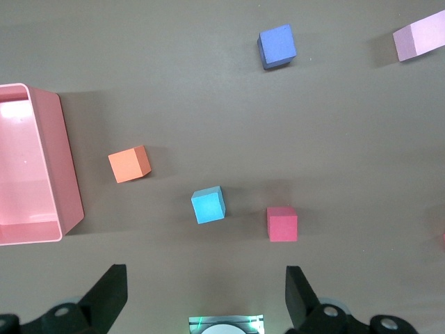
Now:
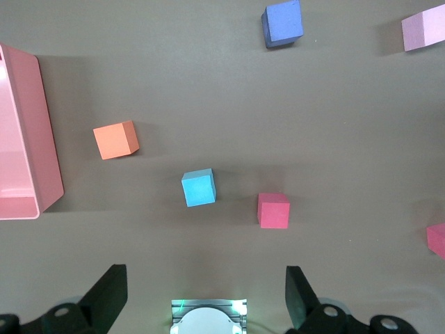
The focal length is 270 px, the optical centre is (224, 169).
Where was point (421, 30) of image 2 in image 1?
[411, 41]
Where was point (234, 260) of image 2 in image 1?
[248, 275]
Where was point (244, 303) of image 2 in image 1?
[260, 318]
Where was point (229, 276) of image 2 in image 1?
[243, 291]
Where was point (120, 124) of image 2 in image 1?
[132, 149]
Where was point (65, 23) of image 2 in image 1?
[81, 63]
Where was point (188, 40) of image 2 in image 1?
[191, 68]
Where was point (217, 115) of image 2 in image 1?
[222, 135]
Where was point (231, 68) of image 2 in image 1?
[232, 90]
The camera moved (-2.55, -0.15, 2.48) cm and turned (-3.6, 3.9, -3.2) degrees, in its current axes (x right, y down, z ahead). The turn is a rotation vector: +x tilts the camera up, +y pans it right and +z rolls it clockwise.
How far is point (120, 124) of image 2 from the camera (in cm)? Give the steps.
Same point in image 1: (132, 149)
Lens distortion: small
With the camera's turn undone = (132, 149) rotated by (3.6, -3.9, 3.2) degrees = (112, 125)
Disparity in x = 112 − 120 = -8 px, too small to triangulate
Depth ≈ 51.8 cm
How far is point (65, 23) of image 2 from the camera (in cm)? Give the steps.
Same point in image 1: (81, 63)
Lens distortion: small
With the camera's turn undone = (81, 63) rotated by (3.6, -3.9, 3.2) degrees = (59, 29)
Disparity in x = 59 − 65 = -6 px, too small to triangulate
Depth ≈ 52.3 cm
